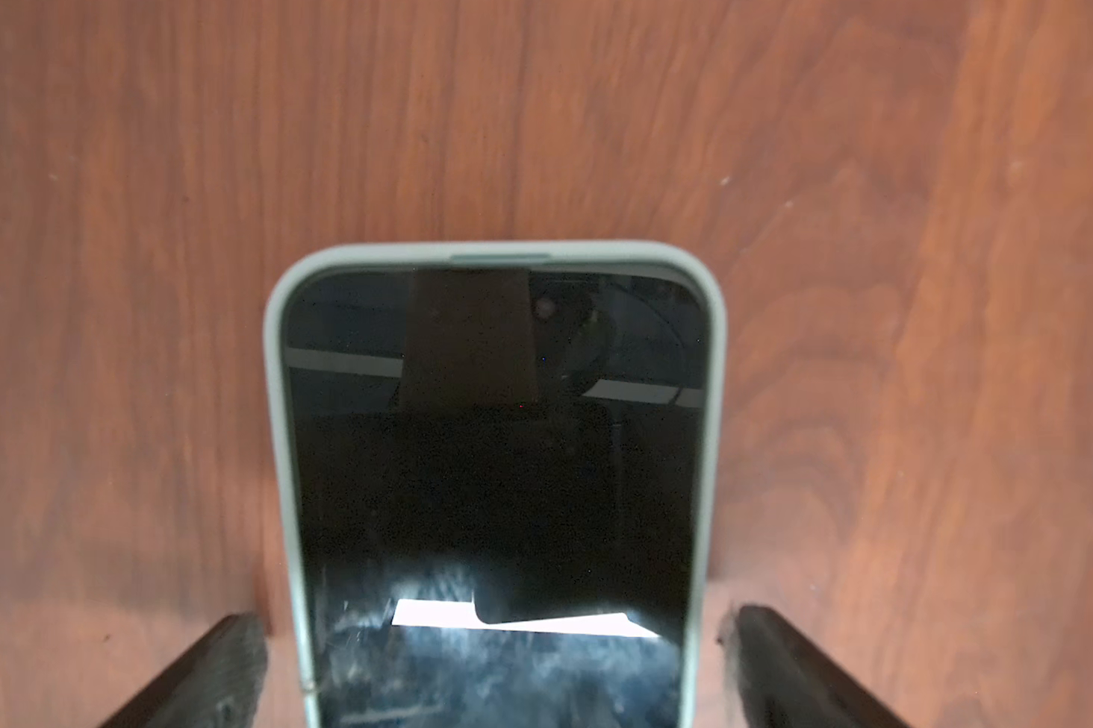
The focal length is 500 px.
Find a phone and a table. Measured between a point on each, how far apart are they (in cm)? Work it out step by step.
Phone: at (494, 463), depth ≈ 9.4 cm
Table: at (30, 192), depth ≈ 8.5 cm
Gap across the image ≈ 9.0 cm
Depth gap = 9.4 - 8.5 = 0.9 cm
Distance = √(gap across the image² + depth gap²) = √(9.0² + 0.9²) = 9.0 cm
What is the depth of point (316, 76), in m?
0.084
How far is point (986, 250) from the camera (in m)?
0.098
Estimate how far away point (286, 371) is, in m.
0.088
